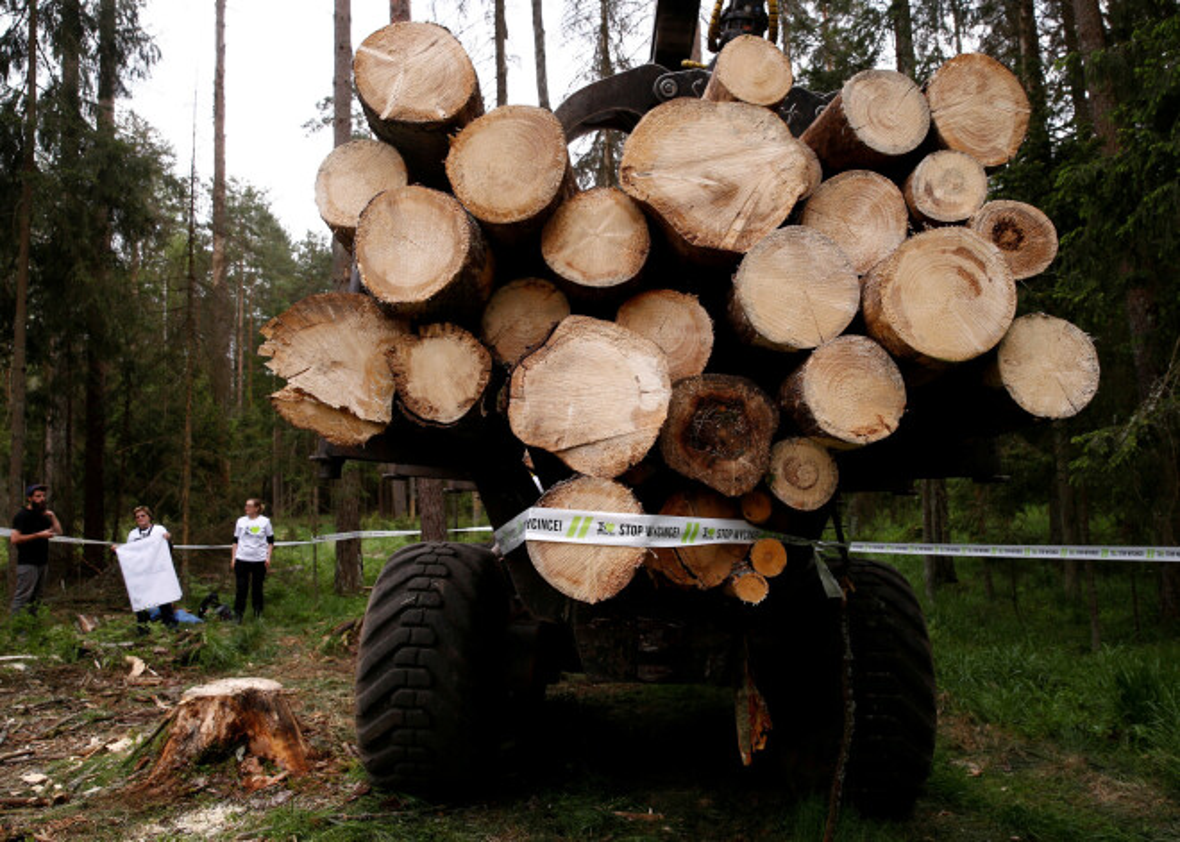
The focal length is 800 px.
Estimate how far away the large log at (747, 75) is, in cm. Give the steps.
Endpoints: (709, 76), (793, 75)
Real span ≈ 32.6 cm
Span in pixels = √((793 − 709)² + (76 − 75)²) = 84 px
Depth = focal length × real span / span in pixels = 800 × 32.6 / 84 = 310.5 cm
